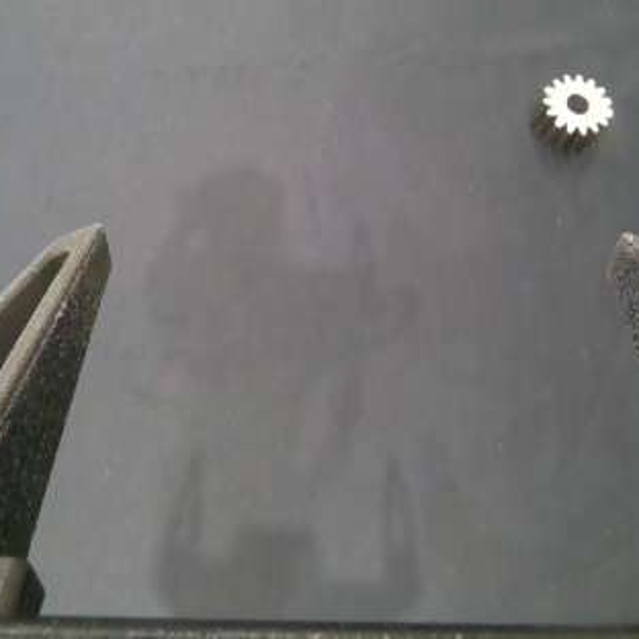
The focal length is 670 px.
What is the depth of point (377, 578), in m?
0.339
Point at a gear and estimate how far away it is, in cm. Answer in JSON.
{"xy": [572, 115], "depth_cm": 40.5}
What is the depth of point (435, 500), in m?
0.352
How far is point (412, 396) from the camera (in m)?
0.369
